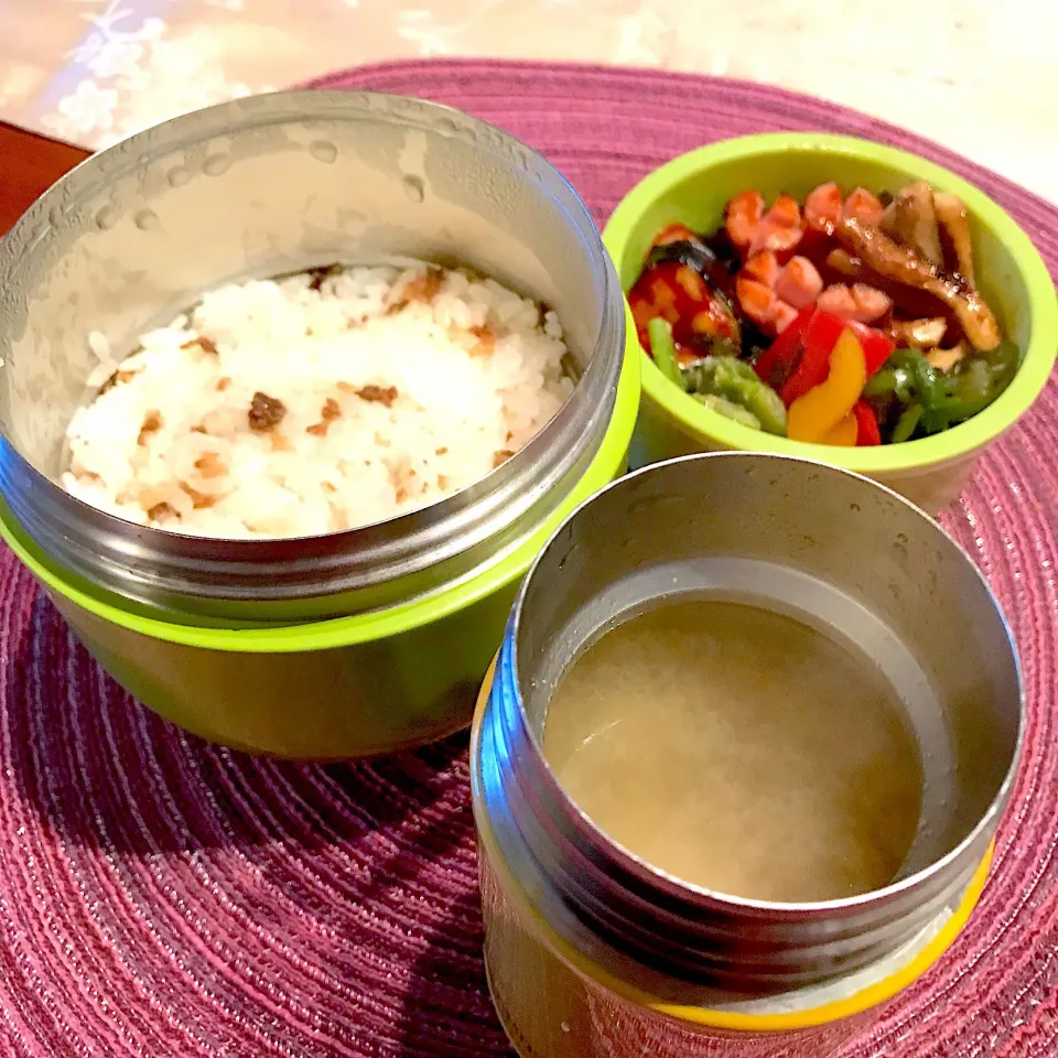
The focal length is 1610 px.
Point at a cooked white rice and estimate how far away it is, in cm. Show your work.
Pixel: (317, 402)
Edge pixels: (71, 455), (564, 349)
Apparent size = √((564 − 71)² + (455 − 349)²) = 504 px
Actual size ≈ 11.0 cm
Depth = focal length × actual size / apparent size = 1610 × 11.0 / 504 = 35.1 cm
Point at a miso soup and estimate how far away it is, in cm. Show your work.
Pixel: (738, 752)
Edge pixels: (560, 682), (917, 821)
Apparent size = √((917 − 560)² + (821 − 682)²) = 383 px
Actual size ≈ 6.5 cm
Depth = focal length × actual size / apparent size = 1610 × 6.5 / 383 = 27.3 cm
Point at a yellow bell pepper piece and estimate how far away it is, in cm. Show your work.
Pixel: (831, 395)
Edge pixels: (805, 440), (860, 344)
Apparent size = √((860 − 805)² + (440 − 344)²) = 111 px
Actual size ≈ 2.4 cm
Depth = focal length × actual size / apparent size = 1610 × 2.4 / 111 = 34.8 cm
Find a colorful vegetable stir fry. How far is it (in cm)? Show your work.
Pixel: (827, 316)
Edge pixels: (628, 297), (1015, 349)
Apparent size = √((1015 − 628)² + (349 − 297)²) = 390 px
Actual size ≈ 8.9 cm
Depth = focal length × actual size / apparent size = 1610 × 8.9 / 390 = 36.7 cm
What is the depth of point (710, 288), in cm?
37.7
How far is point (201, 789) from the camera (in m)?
0.34
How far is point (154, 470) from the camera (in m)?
0.34
